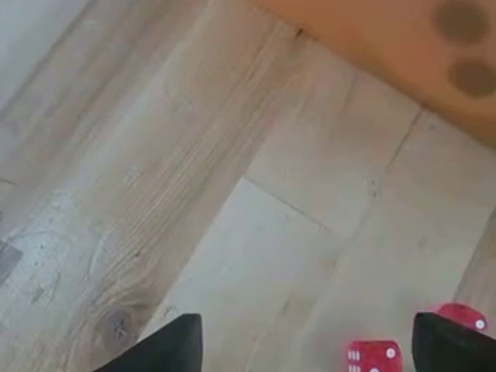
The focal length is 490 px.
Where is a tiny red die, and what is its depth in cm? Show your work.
Location: (375, 362)
Edge pixels: (345, 363), (401, 363)
Size in the image = 401 - 345 = 56 px
Real size ~ 1.8 cm
Distance from the camera = focal length * real size / size in the image = 490 * 1.8 / 56 = 15.8 cm
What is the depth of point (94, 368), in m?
0.15
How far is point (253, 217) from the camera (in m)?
0.17
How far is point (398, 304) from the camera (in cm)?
17.0
